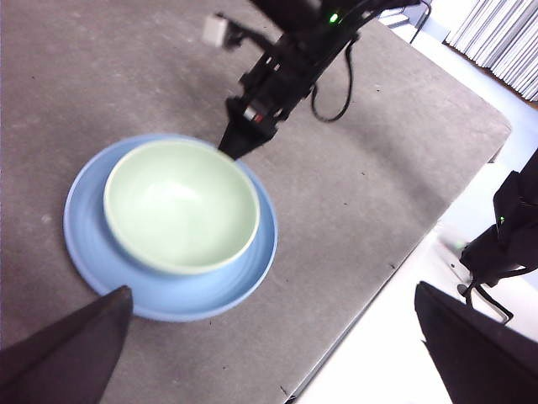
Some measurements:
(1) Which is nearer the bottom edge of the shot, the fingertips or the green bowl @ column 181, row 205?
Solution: the fingertips
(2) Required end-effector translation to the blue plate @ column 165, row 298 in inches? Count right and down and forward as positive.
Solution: (-4.1, +5.5, +7.9)
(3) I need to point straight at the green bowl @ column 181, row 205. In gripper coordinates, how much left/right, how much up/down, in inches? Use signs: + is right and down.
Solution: (-4.0, +3.0)
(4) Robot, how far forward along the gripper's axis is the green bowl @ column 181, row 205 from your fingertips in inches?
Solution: 11.1
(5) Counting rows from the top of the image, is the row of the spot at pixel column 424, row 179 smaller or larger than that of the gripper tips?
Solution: smaller
